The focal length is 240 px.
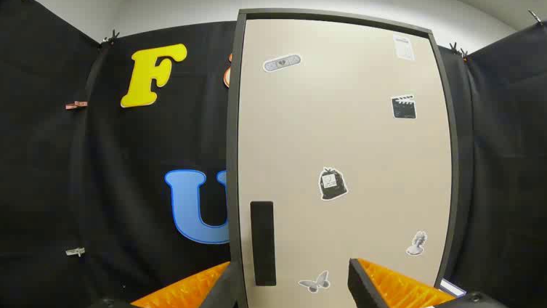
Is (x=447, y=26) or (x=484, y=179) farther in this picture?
(x=447, y=26)

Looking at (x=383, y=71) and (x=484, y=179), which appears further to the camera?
(x=484, y=179)

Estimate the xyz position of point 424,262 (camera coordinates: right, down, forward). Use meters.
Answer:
(0.264, 0.221, 0.317)

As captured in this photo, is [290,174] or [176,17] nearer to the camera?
[290,174]

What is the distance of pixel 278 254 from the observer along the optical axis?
0.326m

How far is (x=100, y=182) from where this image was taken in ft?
2.537

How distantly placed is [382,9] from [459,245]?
4.637 ft

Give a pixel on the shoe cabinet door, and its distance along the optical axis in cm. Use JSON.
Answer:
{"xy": [342, 183], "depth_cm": 33.4}

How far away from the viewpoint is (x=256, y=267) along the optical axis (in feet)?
1.063

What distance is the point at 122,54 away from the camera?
2.795 ft

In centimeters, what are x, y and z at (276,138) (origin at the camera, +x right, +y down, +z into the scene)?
(0.4, -2.6, 34.1)

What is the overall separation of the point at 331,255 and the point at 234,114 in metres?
0.284

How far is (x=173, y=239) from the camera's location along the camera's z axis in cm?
76.6

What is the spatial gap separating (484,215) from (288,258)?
1.001 metres

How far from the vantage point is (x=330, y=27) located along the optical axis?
1.165ft

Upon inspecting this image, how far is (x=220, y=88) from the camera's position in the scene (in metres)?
0.829

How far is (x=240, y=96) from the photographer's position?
13.58 inches

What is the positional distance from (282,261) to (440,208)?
0.285 m
